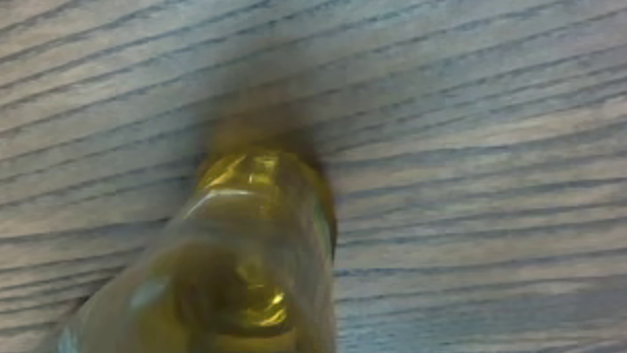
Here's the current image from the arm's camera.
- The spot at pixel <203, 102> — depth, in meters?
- 0.204 m
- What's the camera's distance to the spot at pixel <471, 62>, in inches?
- 8.0 in
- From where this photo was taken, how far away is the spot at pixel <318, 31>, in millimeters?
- 201 mm
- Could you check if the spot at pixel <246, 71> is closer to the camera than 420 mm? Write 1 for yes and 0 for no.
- 1
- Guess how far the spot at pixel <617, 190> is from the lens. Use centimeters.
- 20.8 cm
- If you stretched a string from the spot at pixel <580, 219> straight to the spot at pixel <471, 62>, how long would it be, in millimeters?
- 58 mm
